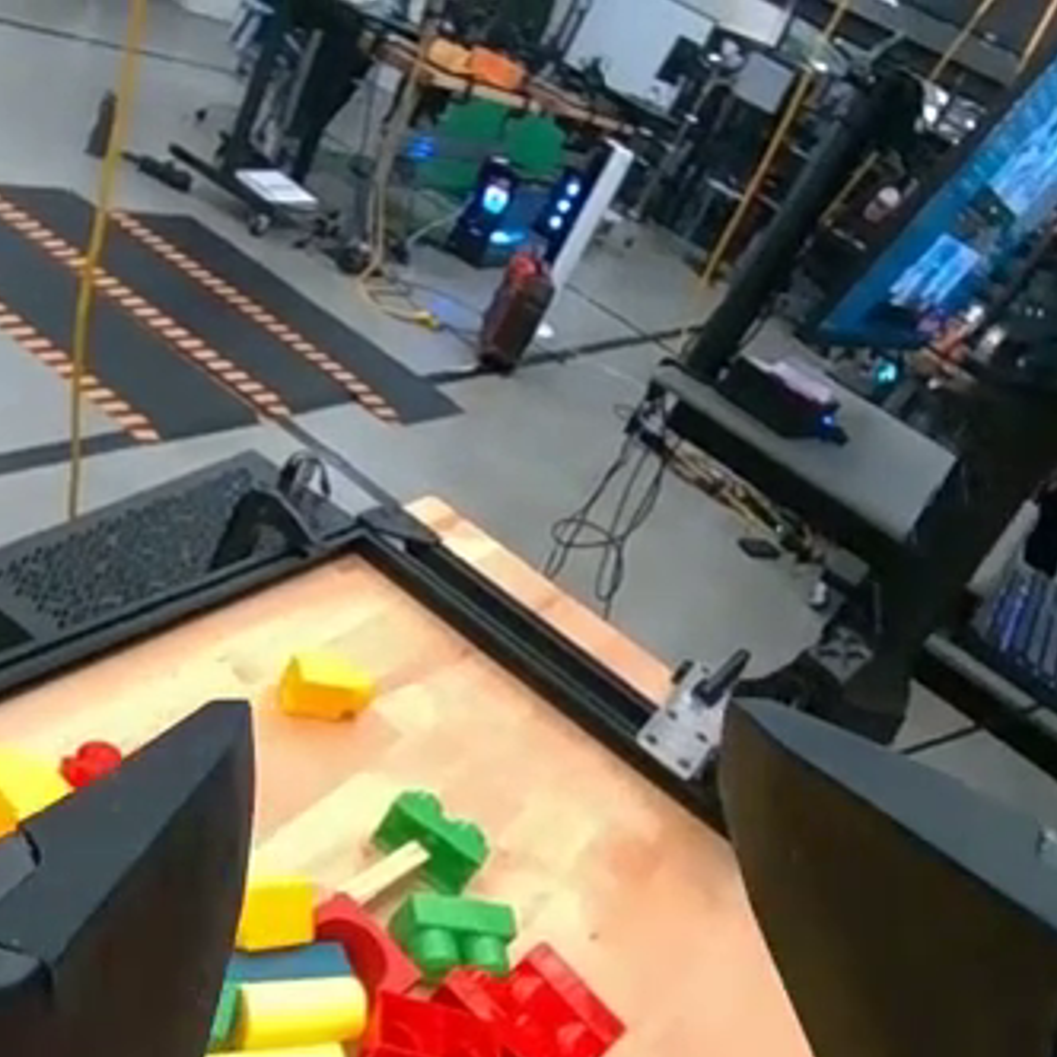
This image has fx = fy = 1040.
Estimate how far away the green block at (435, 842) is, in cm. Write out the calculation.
True size ≈ 6.3 cm
Endpoints: (389, 809), (477, 872)
Apparent size = √((477 − 389)² + (872 − 809)²) = 108 px
Depth = focal length × true size ÷ apparent size = 1040 × 6.3 ÷ 108 = 60.7 cm
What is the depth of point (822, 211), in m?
1.114
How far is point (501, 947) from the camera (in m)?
0.565
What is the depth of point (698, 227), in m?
4.597
